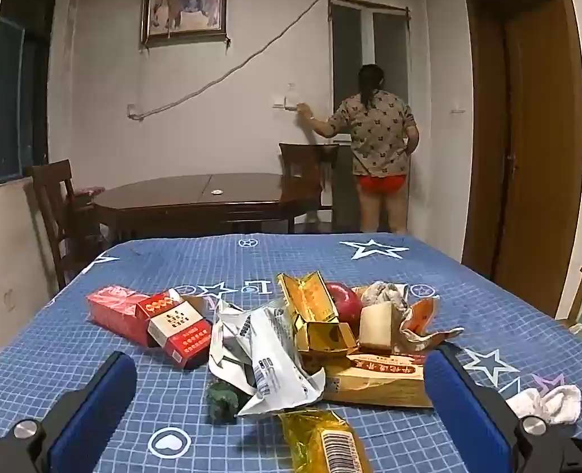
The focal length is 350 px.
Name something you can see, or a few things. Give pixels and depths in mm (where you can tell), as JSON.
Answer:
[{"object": "dark dining table", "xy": [194, 196]}, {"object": "red apple", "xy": [344, 300]}, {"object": "gold box", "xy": [315, 314], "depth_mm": 316}, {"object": "crumpled white-grey wrapper", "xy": [261, 360], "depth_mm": 267}, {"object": "tan carton", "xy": [377, 377], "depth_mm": 280}, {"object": "yellow plastic wrapper", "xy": [338, 467], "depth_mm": 172}]

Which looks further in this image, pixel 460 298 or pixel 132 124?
pixel 132 124

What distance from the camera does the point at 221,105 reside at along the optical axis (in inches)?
87.57

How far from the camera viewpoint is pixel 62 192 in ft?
6.094

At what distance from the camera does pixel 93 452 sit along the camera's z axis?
0.068 meters

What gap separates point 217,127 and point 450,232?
5.919 ft

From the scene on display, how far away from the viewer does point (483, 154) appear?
6.506 feet

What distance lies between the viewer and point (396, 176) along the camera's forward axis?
2.106 meters

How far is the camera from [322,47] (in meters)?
2.241

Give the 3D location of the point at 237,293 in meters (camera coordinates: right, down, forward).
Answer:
(-0.081, 0.085, 0.519)

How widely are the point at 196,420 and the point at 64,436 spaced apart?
0.758 ft

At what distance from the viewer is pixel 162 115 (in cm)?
216.7

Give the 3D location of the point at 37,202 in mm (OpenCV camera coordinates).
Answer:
(-1367, -212, 1518)

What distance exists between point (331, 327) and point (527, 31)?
233.1 cm

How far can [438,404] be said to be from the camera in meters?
0.096

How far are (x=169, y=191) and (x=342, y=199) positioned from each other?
1437 mm

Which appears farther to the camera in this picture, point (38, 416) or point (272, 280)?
point (272, 280)
